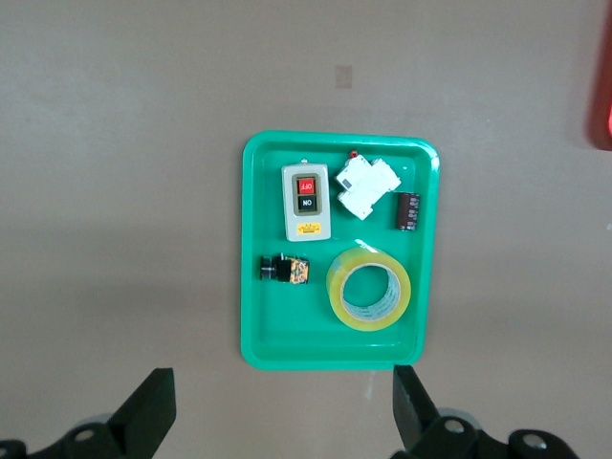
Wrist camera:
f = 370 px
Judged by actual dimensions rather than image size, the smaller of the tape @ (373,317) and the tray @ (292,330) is the tape.
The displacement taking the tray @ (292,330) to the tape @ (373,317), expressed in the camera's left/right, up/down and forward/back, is 11cm to the right, 3cm up and 4cm back.
